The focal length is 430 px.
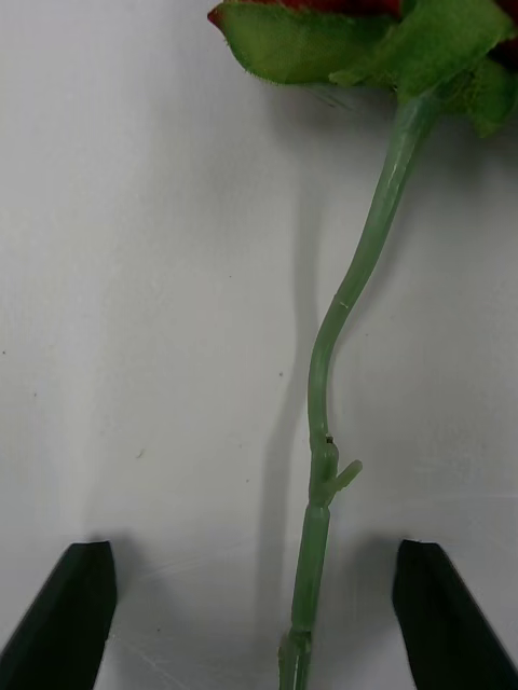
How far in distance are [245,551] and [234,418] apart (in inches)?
1.32

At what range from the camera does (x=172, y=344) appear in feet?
0.341

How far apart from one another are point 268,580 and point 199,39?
135 millimetres

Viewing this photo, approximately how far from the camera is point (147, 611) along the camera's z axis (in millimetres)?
105

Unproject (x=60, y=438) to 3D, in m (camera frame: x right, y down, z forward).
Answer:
(-0.049, 0.023, 0.104)

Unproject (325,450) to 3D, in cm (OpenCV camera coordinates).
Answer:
(1.7, 2.6, 10.4)

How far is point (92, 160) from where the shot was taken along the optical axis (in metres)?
0.103

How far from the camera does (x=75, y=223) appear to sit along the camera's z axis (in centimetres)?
10.3

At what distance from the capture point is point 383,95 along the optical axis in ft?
0.335

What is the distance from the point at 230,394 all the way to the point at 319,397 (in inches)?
0.86

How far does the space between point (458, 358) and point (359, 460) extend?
35 millimetres

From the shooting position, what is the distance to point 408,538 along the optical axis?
0.105 metres

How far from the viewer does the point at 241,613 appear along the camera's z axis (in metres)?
0.105

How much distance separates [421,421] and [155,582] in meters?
0.078

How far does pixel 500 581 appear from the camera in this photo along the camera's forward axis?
10.5 cm

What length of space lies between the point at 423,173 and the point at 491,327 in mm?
41

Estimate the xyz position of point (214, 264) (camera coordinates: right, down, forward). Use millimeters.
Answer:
(-10, -20, 103)

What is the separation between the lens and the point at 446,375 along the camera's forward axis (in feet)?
0.341
